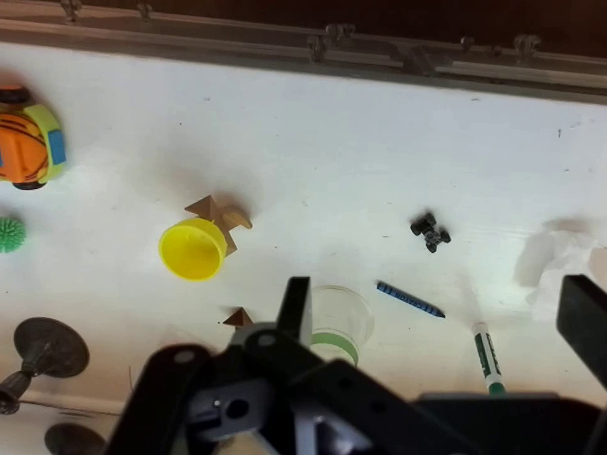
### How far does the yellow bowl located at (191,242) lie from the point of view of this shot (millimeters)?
About 446 mm.

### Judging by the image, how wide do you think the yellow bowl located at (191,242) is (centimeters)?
About 5.8 cm.

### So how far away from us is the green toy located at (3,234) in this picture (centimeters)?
About 49.0 cm.

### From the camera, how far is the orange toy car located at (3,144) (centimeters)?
About 40.6 cm.

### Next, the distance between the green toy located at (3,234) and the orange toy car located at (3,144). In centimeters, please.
About 13.2 cm.

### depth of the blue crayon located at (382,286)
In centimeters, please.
About 50.9 cm.

